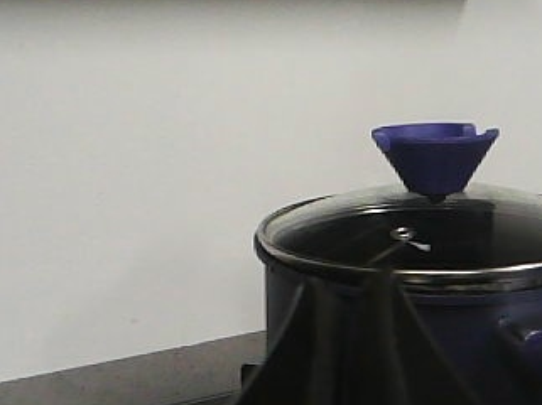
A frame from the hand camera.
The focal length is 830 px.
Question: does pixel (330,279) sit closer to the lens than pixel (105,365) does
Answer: yes

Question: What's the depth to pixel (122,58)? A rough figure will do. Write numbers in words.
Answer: fifty-nine centimetres

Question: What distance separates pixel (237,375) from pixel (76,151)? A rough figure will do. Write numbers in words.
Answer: nineteen centimetres

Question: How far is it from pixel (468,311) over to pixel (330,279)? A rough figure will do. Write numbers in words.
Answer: five centimetres

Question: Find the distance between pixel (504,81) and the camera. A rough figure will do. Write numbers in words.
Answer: seventy-two centimetres

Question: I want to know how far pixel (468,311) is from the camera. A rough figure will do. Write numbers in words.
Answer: thirty-two centimetres

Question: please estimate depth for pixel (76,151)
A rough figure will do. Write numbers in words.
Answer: fifty-nine centimetres

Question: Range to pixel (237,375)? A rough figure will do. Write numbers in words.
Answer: sixty centimetres

